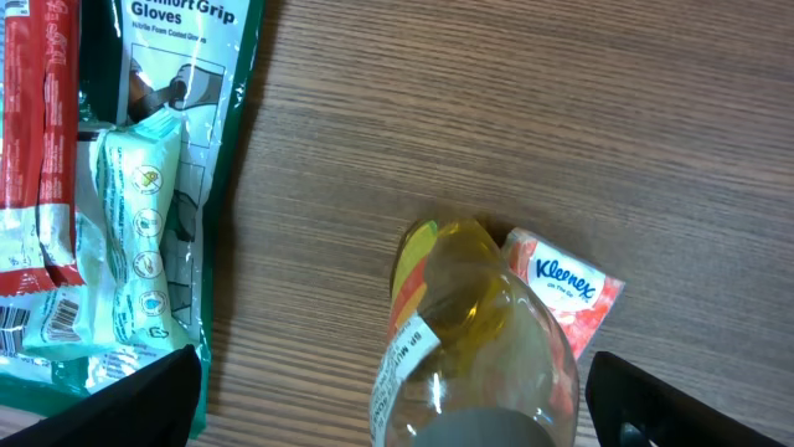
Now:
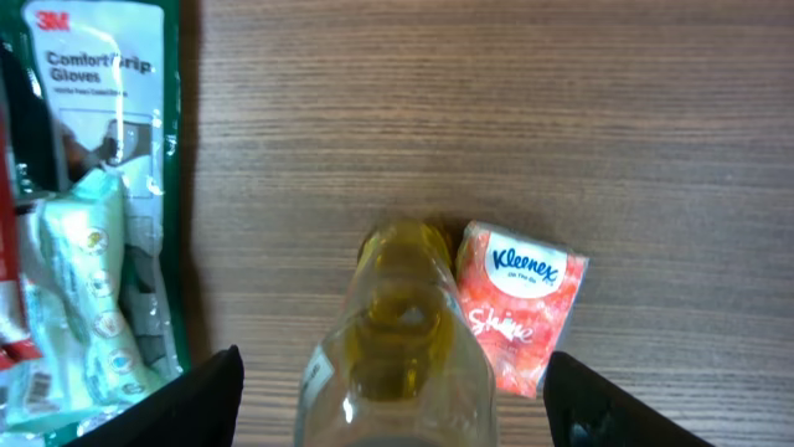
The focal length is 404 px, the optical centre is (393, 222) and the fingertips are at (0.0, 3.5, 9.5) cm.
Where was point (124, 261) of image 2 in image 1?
[171, 205]
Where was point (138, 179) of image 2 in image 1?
[199, 127]
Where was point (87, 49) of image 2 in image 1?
out of view
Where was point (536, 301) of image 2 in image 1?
[568, 314]
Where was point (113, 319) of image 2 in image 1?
[153, 261]
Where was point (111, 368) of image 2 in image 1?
[141, 308]
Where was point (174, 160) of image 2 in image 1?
[237, 115]
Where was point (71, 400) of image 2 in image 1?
[94, 332]
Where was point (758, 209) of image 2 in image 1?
[788, 264]
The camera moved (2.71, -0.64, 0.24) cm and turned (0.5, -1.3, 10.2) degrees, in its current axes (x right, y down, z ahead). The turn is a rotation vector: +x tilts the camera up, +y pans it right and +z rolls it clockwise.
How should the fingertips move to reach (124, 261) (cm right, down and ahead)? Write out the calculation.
In image 1: (171, 205)
Lens distortion: small
Corrected for the turn = (171, 205) rotated by (-0.5, 1.3, -10.2) degrees = (184, 247)
Disparity in x = 184 - 124 = 60 px
Pixels from centre = 184 - 393 = -209 px
Depth = (focal length · move right - pixels from centre · move ahead) / disparity = (404 · 2.71 - (-209) · 0.24) / 60 = (1094.84 - (-50.16)) / 60 = 1145 / 60 = 19.1 cm
Right of the camera ≈ -12.9 cm
Down from the camera ≈ 1.9 cm
From the fingertips = (right, down, depth) - fingertips = (-12.9, 1.9, 19.1) - (0.0, 3.5, 9.5) = (-12.9, -1.6, 9.6) cm
If I closed now, would that point be between the fingertips? no
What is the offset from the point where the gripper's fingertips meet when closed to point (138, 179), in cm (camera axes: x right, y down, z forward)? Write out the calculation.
In image 1: (199, 127)
Lens distortion: small
Corrected for the turn = (199, 127) rotated by (-0.5, 1.3, -10.2) degrees = (197, 166)
Disparity in x = 197 - 138 = 59 px
Pixels from centre = 197 - 393 = -196 px
Depth = (focal length · move right - pixels from centre · move ahead) / disparity = (404 · 2.71 - (-196) · 0.24) / 59 = (1094.84 - (-47.04)) / 59 = 1141.88 / 59 = 19.4 cm
Right of the camera = (x - centre x) · depth / focal length = (138 - 393) · 19.4 / 404 = -12.2 cm
Down from the camera = (y - centre y) · depth / focal length = (179 - 222) · 19.4 / 404 = -2.1 cm
From the fingertips = (right, down, depth) - fingertips = (-12.2, -2.1, 19.4) - (0.0, 3.5, 9.5) = (-12.2, -5.6, 9.9) cm
If I closed now, would that point be between the fingertips? no
